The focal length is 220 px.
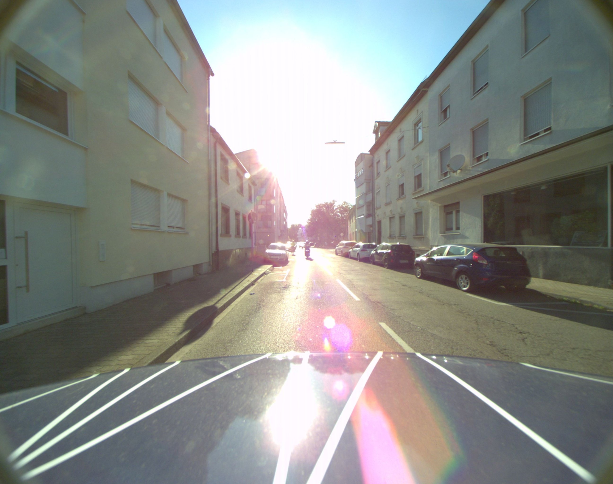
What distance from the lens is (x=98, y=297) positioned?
468 centimetres

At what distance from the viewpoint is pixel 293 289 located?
7.70 meters

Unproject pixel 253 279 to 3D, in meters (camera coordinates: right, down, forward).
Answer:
(-2.34, 1.53, 9.33)

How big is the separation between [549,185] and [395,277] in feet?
21.1

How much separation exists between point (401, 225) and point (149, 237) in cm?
1705

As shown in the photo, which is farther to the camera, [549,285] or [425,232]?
[425,232]

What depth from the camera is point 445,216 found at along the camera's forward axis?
12.6 m

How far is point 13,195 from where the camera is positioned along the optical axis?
10.9 ft

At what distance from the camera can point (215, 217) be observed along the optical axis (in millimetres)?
10731

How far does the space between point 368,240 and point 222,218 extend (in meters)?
19.8

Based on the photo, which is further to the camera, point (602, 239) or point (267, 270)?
point (267, 270)

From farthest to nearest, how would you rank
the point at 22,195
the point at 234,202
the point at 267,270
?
the point at 234,202, the point at 267,270, the point at 22,195

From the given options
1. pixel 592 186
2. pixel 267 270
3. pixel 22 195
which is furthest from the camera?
pixel 267 270

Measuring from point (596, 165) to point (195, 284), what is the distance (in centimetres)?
1312

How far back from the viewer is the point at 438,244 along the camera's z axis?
509 inches

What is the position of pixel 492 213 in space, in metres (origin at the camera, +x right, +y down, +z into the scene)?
(8.17, -1.35, 9.51)

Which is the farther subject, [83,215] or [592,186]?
[592,186]

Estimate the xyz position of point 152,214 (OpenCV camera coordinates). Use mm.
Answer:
(-4740, -911, 6583)

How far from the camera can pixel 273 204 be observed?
3710 cm

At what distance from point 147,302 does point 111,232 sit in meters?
2.05

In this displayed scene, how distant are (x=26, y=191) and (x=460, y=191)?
43.9 ft

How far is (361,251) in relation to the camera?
1693cm

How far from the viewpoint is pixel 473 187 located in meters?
9.19
